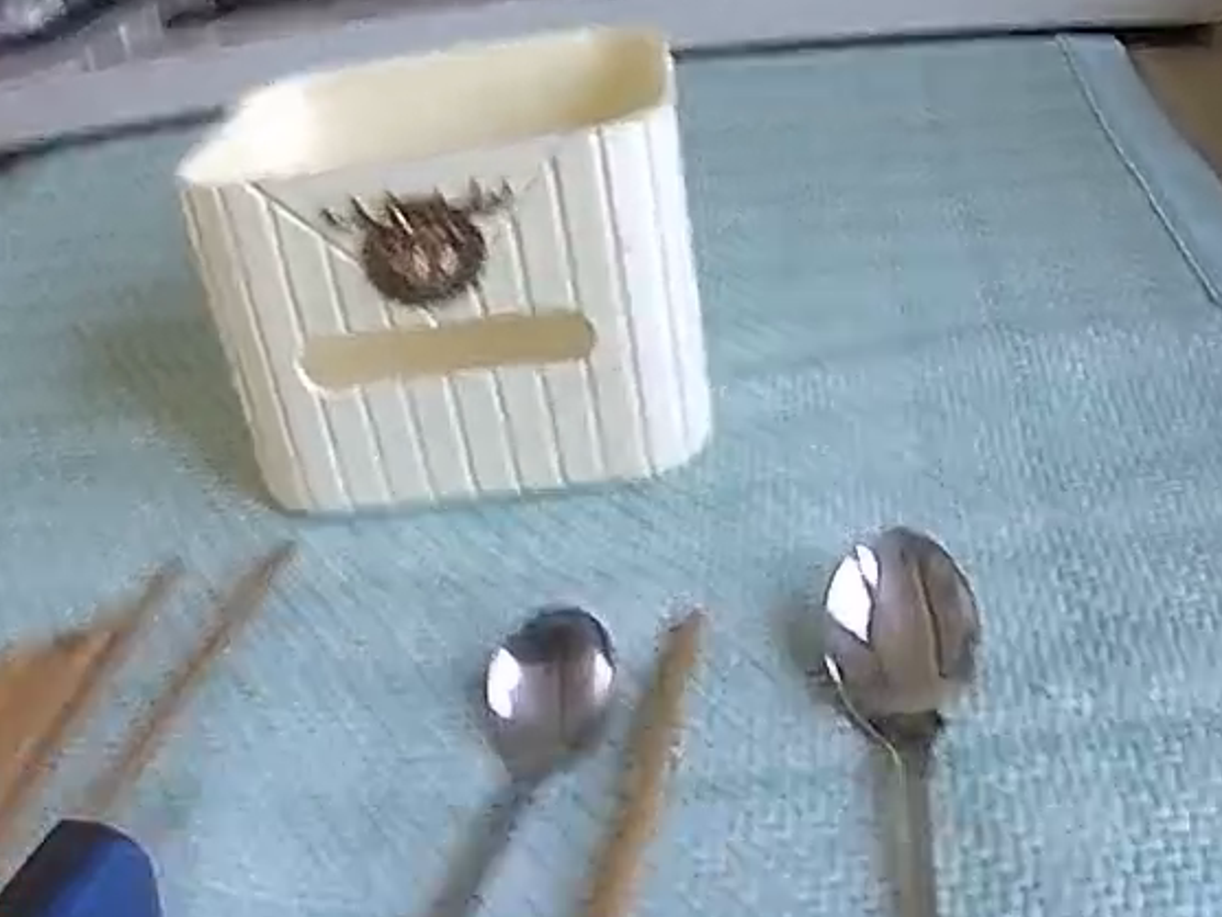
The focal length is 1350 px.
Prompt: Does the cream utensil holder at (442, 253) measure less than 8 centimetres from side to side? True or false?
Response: False

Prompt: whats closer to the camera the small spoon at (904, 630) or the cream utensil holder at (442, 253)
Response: That would be the small spoon.

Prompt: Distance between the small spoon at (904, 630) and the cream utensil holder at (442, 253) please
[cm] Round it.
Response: That's roughly 18 centimetres.

